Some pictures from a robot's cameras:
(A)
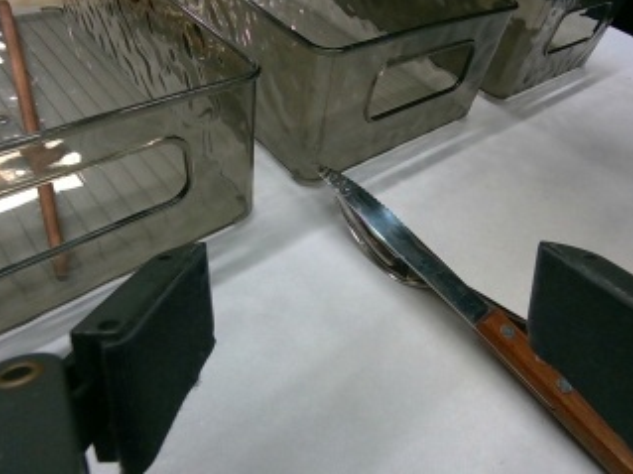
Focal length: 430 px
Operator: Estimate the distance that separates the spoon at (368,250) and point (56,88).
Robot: 21.3 cm
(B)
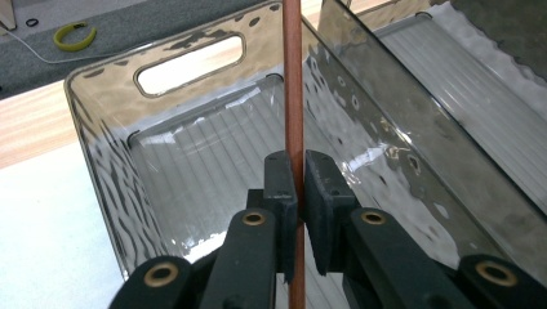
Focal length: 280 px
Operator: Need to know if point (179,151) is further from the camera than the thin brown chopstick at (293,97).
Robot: yes
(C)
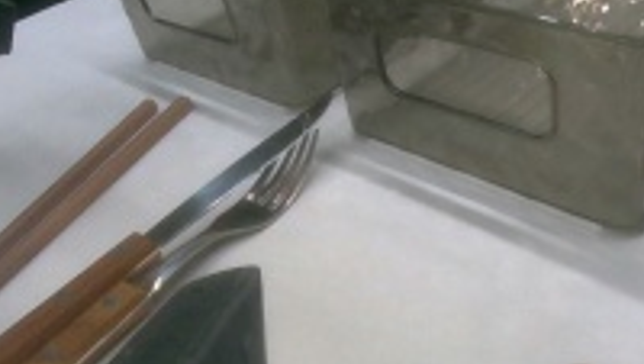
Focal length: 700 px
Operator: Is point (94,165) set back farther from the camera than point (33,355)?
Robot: yes
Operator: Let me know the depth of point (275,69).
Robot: 36.0 cm
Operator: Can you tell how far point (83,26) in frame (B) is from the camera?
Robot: 126.3 cm
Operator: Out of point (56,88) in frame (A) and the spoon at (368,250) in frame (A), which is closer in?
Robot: the spoon at (368,250) in frame (A)
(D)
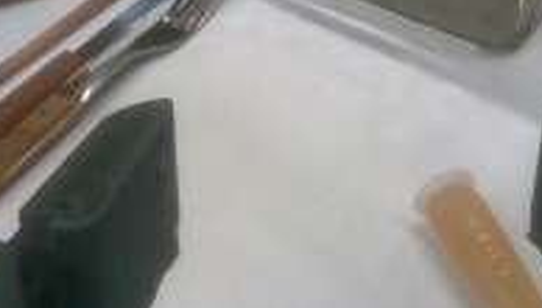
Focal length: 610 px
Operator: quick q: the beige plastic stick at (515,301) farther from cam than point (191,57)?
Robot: no
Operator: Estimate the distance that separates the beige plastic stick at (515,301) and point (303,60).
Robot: 13.6 cm
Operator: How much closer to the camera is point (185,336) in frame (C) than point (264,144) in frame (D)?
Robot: 15.2 cm
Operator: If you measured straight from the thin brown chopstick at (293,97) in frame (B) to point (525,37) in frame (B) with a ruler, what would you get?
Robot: 26.7 cm
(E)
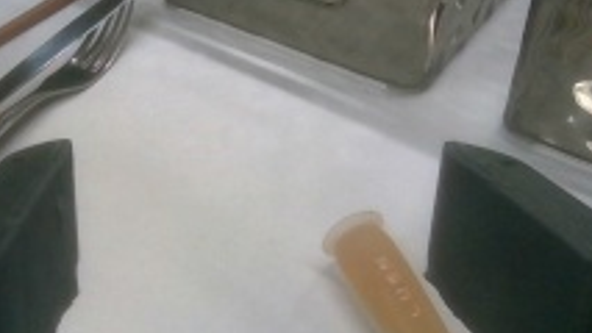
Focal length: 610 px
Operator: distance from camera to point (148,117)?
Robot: 25.3 cm
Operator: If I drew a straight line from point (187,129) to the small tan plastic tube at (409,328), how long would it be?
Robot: 12.1 cm
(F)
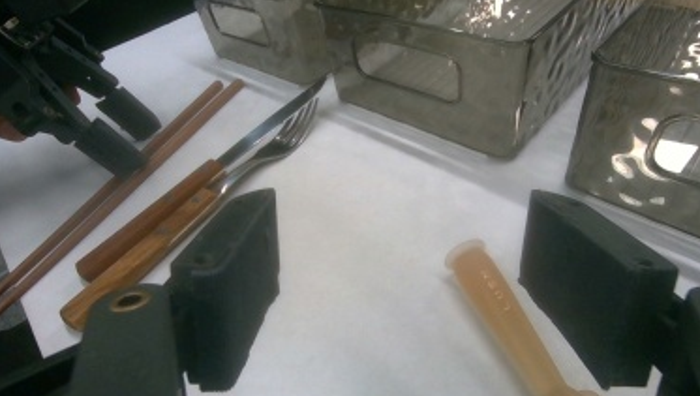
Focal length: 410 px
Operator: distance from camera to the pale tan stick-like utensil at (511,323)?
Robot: 16.4 cm
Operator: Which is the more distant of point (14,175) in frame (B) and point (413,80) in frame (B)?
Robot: point (14,175) in frame (B)
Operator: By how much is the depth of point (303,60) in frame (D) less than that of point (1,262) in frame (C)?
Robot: 5.0 cm
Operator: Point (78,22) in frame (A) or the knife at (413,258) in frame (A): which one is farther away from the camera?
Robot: point (78,22) in frame (A)
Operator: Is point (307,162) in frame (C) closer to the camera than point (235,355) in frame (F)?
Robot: no
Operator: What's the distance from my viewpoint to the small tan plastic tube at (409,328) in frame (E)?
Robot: 17.5 cm
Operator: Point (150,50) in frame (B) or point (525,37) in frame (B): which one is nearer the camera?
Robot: point (150,50) in frame (B)
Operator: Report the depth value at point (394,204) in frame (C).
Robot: 28.9 cm
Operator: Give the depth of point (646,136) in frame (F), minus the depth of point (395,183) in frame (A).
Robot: -7.3 cm
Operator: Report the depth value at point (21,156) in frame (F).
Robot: 34.3 cm
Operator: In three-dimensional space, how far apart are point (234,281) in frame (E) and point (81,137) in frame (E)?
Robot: 9.9 cm
